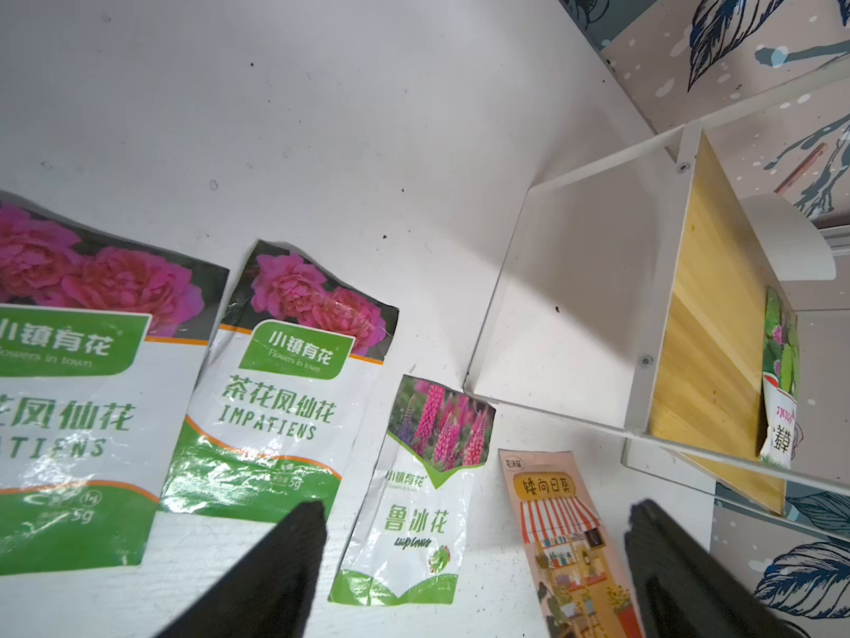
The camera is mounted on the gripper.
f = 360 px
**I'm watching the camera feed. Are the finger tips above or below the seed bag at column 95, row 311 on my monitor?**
below

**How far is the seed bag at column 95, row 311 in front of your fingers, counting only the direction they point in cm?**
9.3

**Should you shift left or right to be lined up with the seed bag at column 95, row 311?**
left

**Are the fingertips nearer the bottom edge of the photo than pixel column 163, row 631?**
no

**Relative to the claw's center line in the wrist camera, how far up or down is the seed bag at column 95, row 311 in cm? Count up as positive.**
1.0

